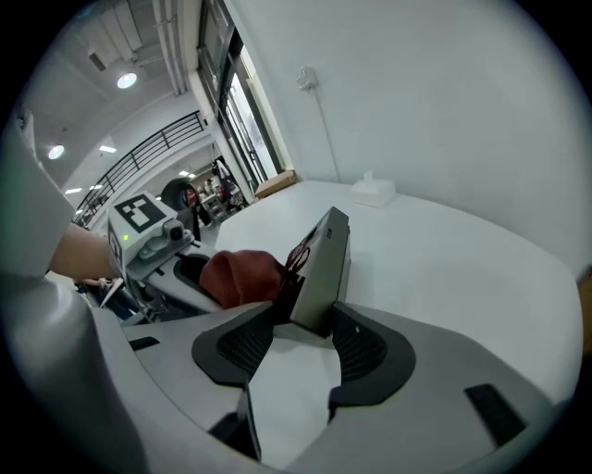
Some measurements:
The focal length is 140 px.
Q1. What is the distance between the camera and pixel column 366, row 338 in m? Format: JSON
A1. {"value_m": 0.063}

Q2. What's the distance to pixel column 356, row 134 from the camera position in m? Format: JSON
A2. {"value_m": 0.443}

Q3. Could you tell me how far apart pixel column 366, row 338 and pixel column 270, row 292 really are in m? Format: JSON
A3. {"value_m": 0.104}

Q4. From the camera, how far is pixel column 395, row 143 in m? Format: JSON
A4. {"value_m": 0.349}

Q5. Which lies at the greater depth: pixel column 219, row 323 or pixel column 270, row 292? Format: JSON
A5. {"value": "pixel column 270, row 292"}

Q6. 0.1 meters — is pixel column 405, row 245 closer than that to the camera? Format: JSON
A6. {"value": false}

